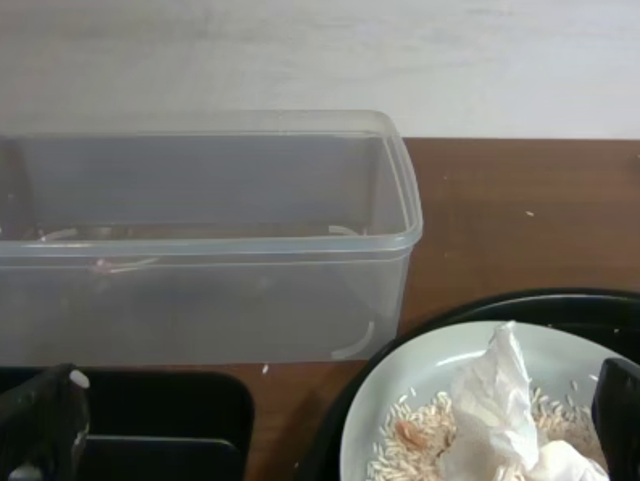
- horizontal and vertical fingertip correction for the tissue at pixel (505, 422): right: 2.7 inches and down: 4.2 inches
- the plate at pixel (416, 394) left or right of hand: right
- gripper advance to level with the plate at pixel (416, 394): 5.7 inches
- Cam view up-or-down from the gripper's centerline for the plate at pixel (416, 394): down
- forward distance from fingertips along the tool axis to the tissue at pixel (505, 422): 3.4 inches
